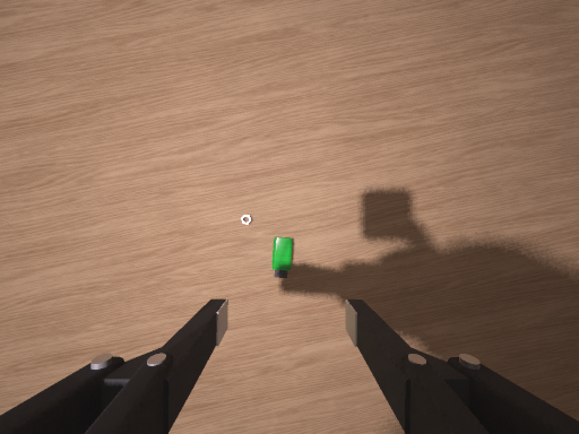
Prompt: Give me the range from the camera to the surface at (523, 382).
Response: Depth: 24.4 cm.

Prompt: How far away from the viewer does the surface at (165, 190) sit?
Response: I'd estimate 23.2 cm.

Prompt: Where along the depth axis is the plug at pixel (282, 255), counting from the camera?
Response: Estimated at 22.6 cm.

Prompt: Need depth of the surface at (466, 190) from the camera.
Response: The surface at (466, 190) sits about 24.0 cm away.

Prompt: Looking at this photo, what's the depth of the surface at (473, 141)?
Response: About 23.9 cm from the camera.

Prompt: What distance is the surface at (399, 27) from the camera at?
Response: Somewhere near 23.5 cm.

